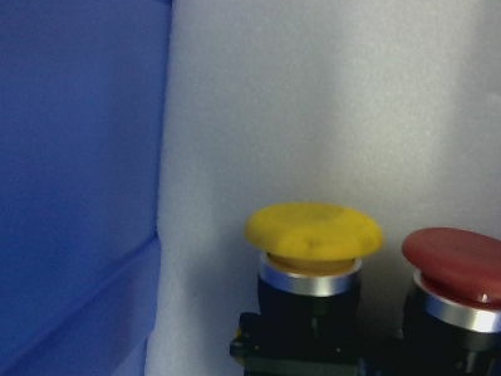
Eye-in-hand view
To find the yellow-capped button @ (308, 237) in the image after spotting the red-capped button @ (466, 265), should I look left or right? left
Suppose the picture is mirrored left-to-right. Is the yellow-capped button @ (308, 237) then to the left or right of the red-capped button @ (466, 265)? right
